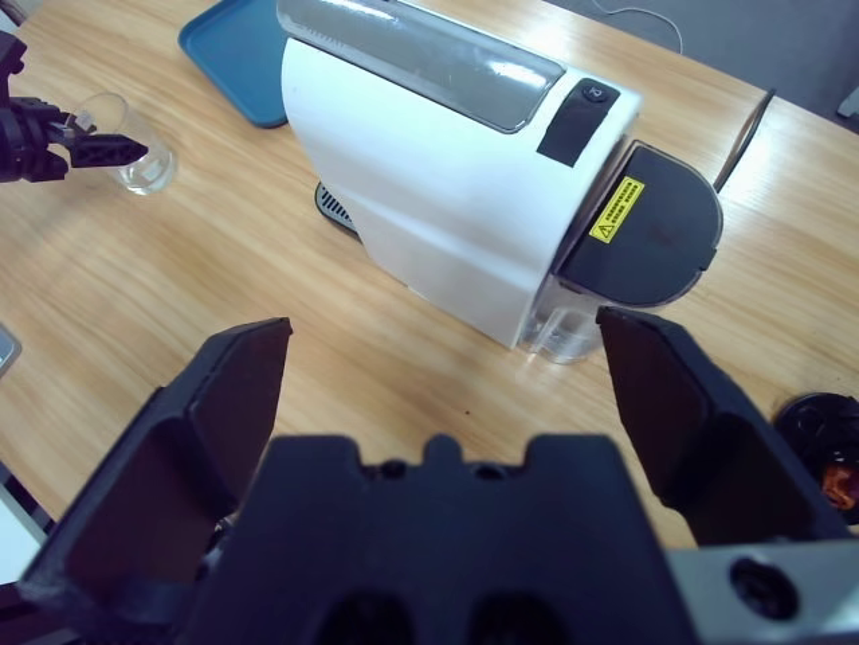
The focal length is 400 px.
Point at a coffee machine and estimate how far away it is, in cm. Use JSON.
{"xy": [430, 174], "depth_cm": 22.1}
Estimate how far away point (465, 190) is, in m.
0.215
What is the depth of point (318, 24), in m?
0.216
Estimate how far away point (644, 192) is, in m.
0.233
